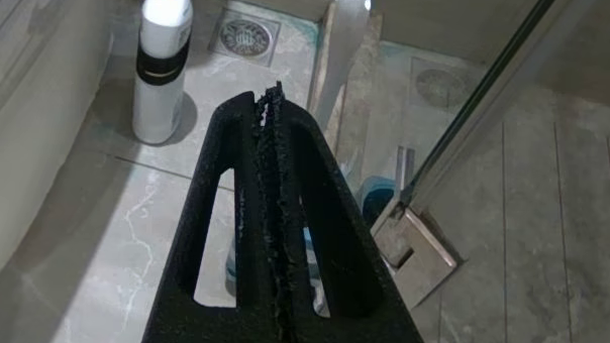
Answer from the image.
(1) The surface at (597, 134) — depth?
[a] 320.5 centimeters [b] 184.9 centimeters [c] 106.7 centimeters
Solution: c
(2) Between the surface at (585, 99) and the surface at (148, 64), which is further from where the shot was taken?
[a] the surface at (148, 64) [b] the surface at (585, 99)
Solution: b
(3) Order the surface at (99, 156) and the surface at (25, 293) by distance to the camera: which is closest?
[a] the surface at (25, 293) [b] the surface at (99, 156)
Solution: a
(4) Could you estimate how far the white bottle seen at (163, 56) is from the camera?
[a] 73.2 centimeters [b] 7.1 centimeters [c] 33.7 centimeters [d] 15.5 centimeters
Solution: a
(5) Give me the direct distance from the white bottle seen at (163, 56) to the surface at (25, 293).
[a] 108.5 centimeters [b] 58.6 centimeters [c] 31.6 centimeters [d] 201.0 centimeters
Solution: c
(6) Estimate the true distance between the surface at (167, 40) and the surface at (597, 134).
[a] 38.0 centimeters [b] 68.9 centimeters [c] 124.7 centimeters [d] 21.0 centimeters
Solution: b
